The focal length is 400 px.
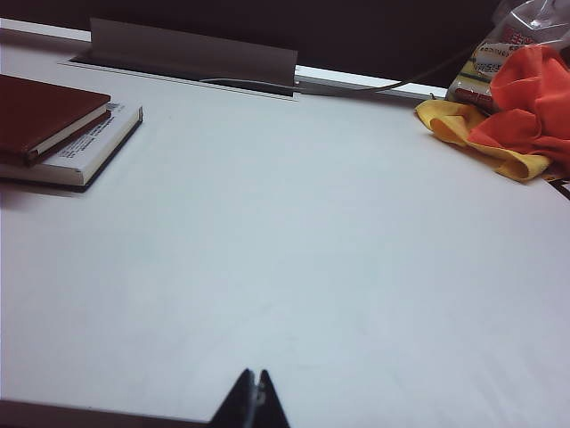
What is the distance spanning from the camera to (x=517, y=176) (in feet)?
1.79

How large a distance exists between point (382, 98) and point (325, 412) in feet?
2.11

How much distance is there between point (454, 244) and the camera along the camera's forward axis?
39.2 cm

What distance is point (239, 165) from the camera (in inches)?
17.97

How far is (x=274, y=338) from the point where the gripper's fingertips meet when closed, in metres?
0.18

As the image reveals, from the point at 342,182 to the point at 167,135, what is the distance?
0.22 m

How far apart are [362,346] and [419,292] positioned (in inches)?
3.26

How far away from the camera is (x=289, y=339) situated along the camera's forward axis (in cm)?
26.8

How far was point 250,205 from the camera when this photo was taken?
0.39 m

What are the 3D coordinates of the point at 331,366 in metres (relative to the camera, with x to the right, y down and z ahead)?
(0.026, 0.097, 0.256)

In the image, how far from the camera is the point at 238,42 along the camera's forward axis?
0.73 m

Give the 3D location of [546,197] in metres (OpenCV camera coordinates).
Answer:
(0.322, -0.019, 0.512)

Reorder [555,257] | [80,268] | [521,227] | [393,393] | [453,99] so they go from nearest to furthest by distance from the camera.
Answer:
[393,393] < [80,268] < [555,257] < [521,227] < [453,99]

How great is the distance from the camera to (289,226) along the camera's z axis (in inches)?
14.79

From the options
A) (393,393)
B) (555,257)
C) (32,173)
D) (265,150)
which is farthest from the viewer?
(265,150)

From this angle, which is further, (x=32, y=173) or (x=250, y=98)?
(x=250, y=98)

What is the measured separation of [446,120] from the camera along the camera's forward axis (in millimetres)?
641

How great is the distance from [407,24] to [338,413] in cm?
71.7

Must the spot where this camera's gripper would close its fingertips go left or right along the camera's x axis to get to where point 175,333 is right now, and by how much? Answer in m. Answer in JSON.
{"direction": "left", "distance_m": 0.064}

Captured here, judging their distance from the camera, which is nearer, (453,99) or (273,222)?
(273,222)

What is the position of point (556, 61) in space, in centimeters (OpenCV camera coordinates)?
(40.0, -22.6, 60.9)

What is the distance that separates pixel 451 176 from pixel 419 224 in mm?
147

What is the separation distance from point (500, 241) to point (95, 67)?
2.100 feet

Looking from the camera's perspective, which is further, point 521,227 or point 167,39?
point 167,39

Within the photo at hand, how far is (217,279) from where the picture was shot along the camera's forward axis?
30.4 centimetres

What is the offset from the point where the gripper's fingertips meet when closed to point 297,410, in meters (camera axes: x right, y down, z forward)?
(0.013, 0.074, 0.133)

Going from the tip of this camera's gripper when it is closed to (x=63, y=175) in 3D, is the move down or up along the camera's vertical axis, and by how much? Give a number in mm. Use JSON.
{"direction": "up", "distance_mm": 70}
